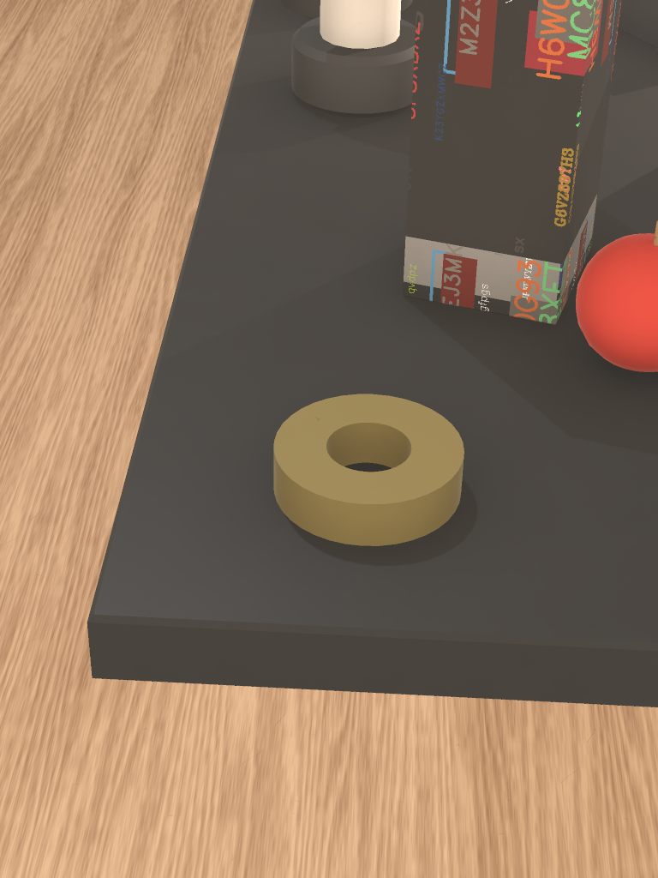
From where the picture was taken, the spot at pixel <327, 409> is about 25 in away.
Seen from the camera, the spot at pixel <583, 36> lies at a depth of 25 in.
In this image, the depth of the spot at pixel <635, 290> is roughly 26 in.
